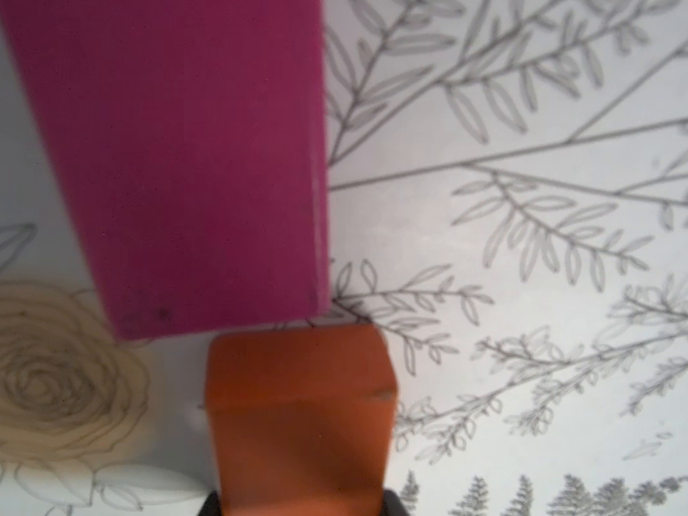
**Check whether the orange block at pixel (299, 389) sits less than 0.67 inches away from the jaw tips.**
No

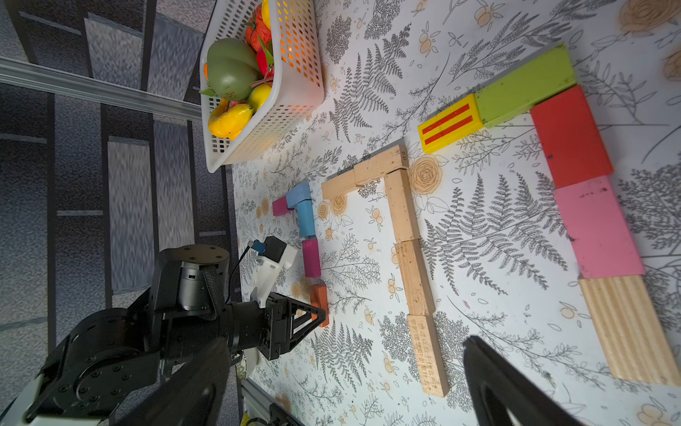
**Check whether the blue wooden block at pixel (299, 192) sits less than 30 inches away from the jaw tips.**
Yes

